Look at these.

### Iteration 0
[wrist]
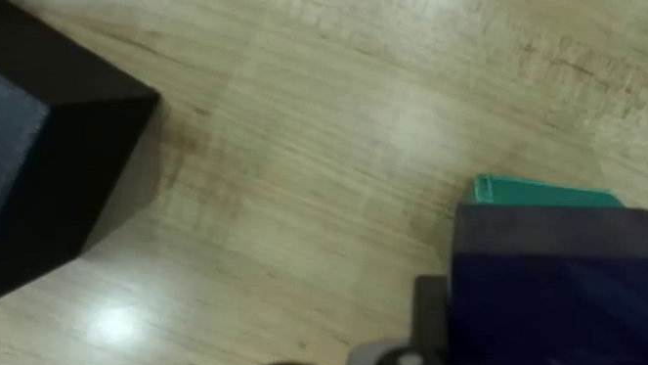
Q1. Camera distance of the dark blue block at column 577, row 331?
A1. The depth is 5.3 inches.


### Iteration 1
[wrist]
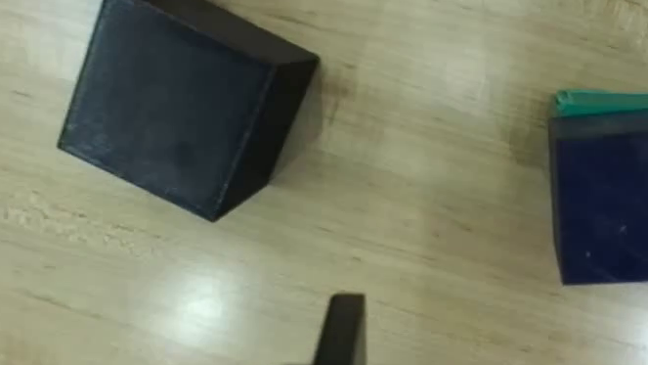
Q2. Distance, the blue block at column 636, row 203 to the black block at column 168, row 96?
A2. Just about 6.7 inches.

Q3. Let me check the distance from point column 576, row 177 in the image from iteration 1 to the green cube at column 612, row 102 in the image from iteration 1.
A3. They're about 2.5 inches apart.

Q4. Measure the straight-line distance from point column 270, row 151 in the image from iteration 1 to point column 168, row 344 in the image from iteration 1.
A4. Estimated: 4.9 inches.

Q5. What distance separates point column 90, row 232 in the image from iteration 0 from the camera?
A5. It's about 10.1 inches away.

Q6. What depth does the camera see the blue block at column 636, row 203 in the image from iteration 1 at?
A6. The blue block at column 636, row 203 in the image from iteration 1 sits about 8.9 inches away.

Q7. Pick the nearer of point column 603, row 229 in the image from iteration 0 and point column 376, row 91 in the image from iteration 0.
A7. Point column 603, row 229 in the image from iteration 0, I think.

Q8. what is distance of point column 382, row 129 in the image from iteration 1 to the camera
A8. I'd estimate 12.9 inches.

